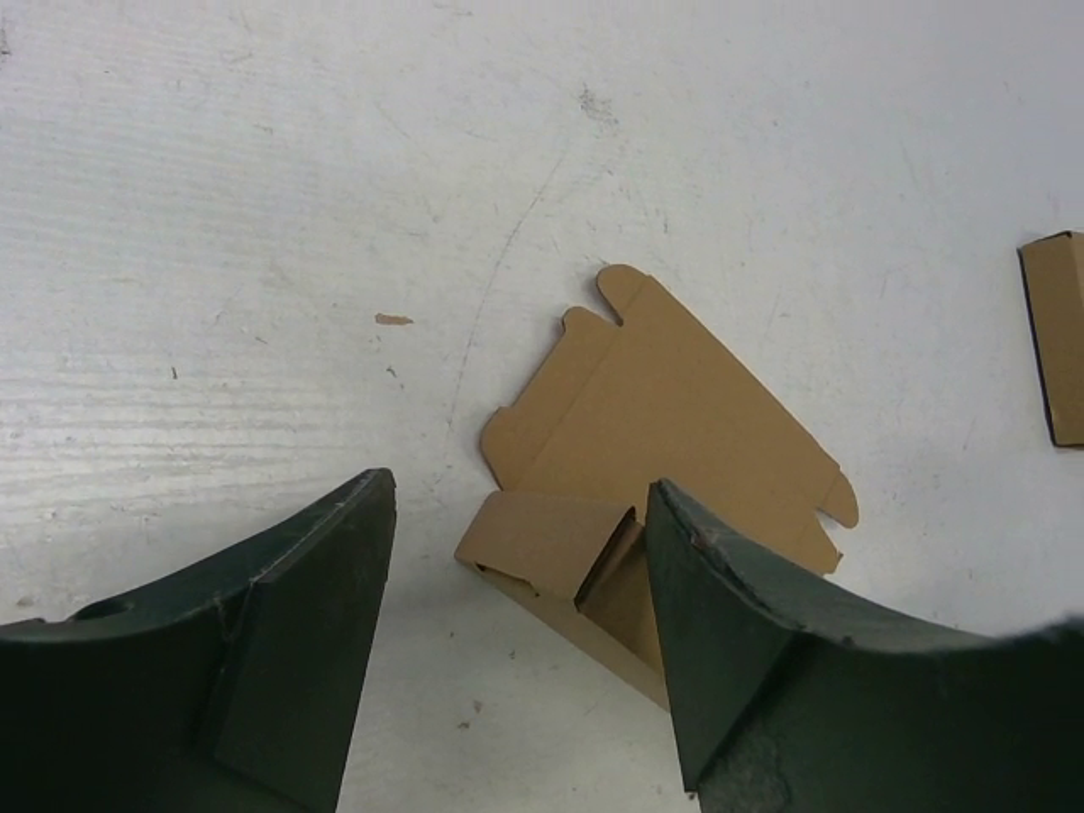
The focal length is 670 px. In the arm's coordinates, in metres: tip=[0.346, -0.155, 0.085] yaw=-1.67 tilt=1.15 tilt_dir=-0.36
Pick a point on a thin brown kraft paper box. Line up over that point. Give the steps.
Thin brown kraft paper box: at (637, 402)
Spot straight below the gripper: (413, 506)
Gap right in the picture: about 0.085 m
Gap up in the picture: about 0.042 m
Picture right, in the arm's axes = (cos(yaw), sin(yaw)) = (cos(-1.67), sin(-1.67)) = (-0.099, -0.995)
Picture up, in the arm's axes = (-sin(yaw), cos(yaw)) = (0.995, -0.099)
Move = gap right * picture right + gap up * picture up = 0.085 * (-0.099, -0.995) + 0.042 * (0.995, -0.099) = (0.033, -0.089) m
Target = tip + move = (0.346, -0.155) + (0.033, -0.089) = (0.379, -0.244) m
Distance to move = sqrt(0.033^2 + (-0.089)^2) = 0.095 m
Lined up before the move (within 0.02 m)? 0.095 >= 0.02, so no
